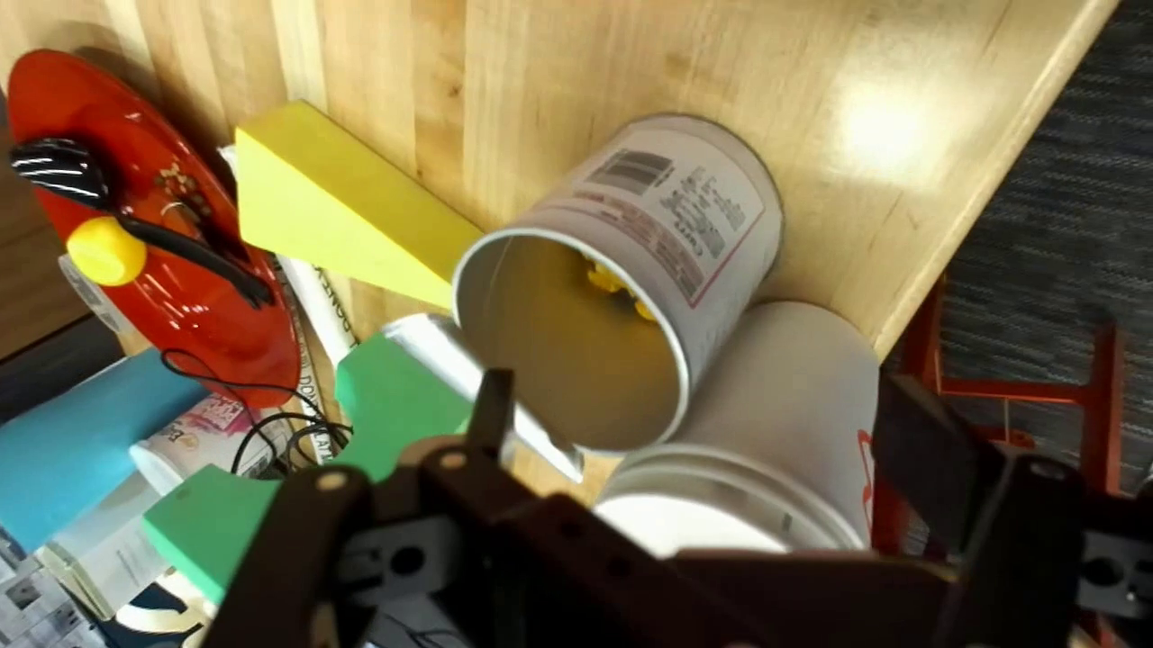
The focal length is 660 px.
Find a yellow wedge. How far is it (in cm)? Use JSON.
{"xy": [351, 211], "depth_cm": 28.1}
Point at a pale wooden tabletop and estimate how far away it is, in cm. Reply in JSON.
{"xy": [856, 54], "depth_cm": 18.4}
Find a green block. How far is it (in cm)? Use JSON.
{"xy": [395, 405], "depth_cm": 35.4}
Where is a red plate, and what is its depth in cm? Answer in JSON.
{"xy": [225, 343], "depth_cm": 48.7}
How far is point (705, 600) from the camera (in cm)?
7.5
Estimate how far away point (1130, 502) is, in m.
0.11
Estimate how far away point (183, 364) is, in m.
0.51
